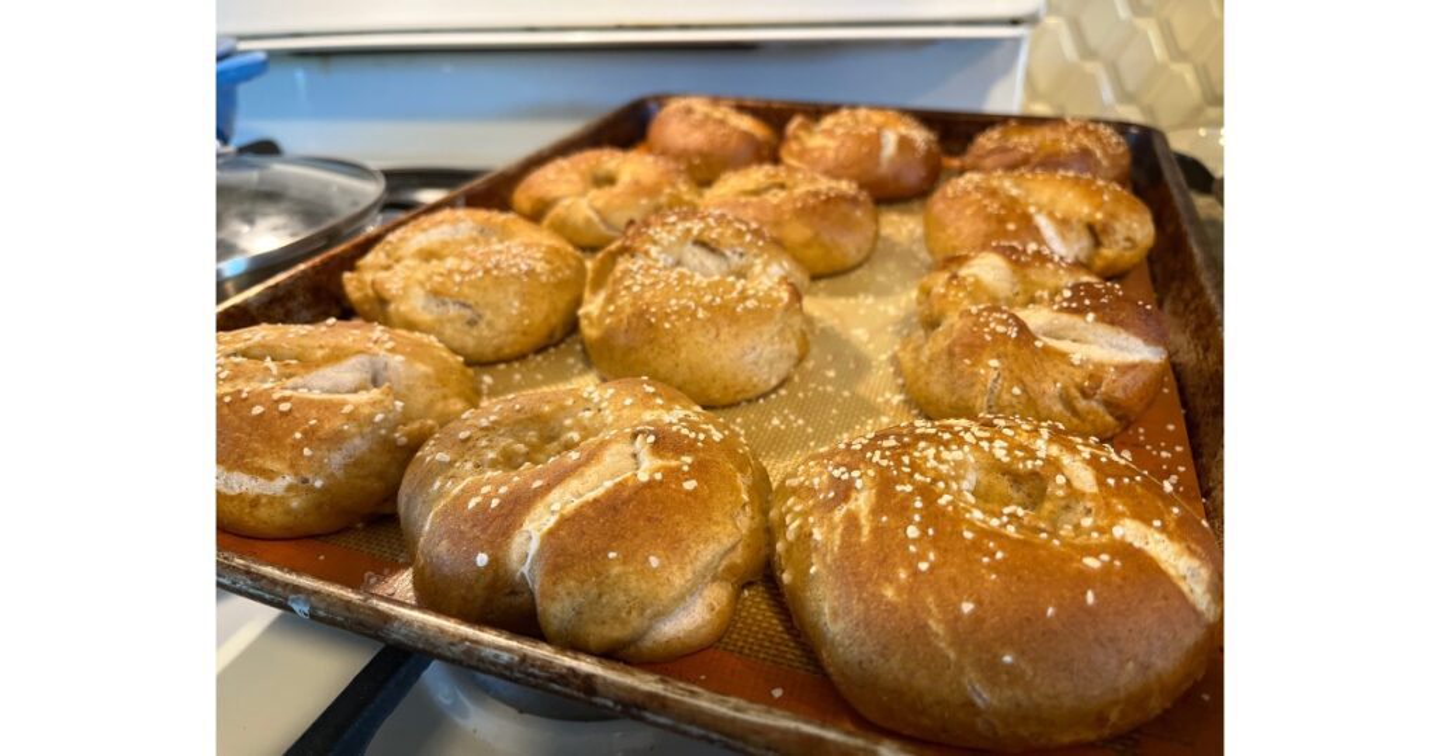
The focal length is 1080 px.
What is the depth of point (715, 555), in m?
0.312
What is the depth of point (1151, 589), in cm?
28.4
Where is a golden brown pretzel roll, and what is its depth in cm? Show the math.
Position in the image: (996, 582)
Edges: (771, 530), (1215, 630)
Size in pixels = sqrt((1215 - 771)**2 + (630 - 530)**2) = 455 px
Real size ~ 12.2 cm
Depth = focal length * real size / size in pixels = 1080 * 12.2 / 455 = 29.0 cm
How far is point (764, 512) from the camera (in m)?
0.335
